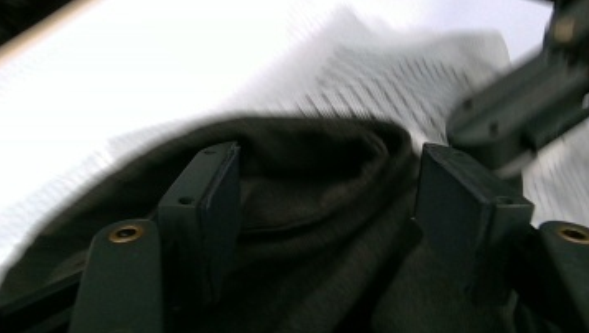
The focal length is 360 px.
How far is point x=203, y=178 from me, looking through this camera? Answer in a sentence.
The distance from the camera to point x=203, y=178 is 86 mm.
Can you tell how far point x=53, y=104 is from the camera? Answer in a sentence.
The distance between the camera and point x=53, y=104 comes out to 298 mm.
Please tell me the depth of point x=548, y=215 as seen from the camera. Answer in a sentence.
The camera sees point x=548, y=215 at a depth of 234 mm.
